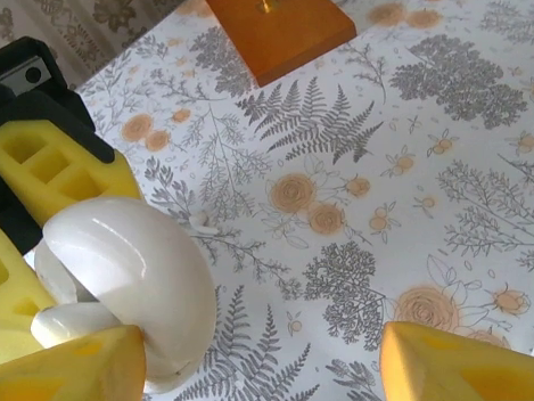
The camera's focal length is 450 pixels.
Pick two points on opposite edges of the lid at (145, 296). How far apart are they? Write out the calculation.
Real size: about 4.6 cm
Edge pixels: (36, 249), (214, 326)
Size in pixels = sqrt((214 - 36)^2 + (326 - 249)^2) = 194 px
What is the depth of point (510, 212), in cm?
32.6
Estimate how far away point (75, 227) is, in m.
0.10
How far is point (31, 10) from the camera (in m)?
0.59
